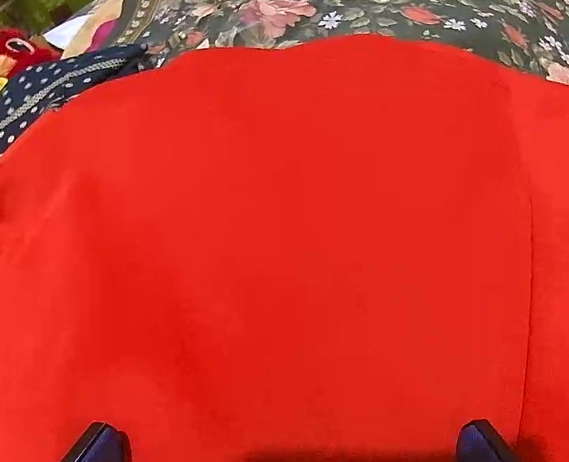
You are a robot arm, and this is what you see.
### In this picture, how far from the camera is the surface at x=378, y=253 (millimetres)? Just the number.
127

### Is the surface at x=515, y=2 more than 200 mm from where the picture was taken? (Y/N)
Y

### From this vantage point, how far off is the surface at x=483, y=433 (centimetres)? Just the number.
8.3

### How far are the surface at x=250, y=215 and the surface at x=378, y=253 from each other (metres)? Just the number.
0.048

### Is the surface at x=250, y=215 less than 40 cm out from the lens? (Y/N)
Y

